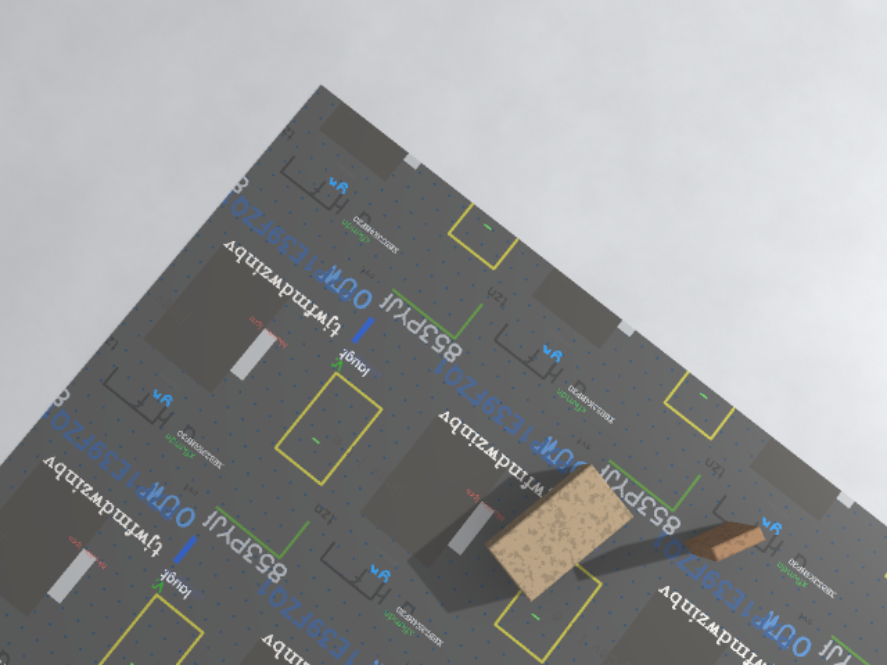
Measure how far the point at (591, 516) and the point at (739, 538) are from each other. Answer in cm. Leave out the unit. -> 7.6
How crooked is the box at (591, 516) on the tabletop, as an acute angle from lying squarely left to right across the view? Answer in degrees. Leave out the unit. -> 39
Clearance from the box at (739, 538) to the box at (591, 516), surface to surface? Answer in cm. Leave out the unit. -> 3.8
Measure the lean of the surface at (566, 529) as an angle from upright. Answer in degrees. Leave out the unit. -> 90
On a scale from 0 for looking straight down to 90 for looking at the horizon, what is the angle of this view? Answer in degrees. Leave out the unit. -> 7
